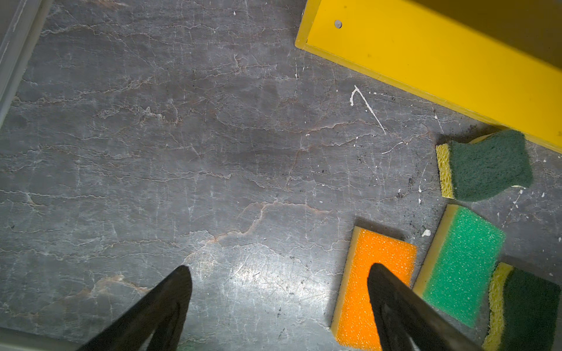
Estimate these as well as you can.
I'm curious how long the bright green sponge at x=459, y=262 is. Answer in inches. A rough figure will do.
Best guess, 4 inches.
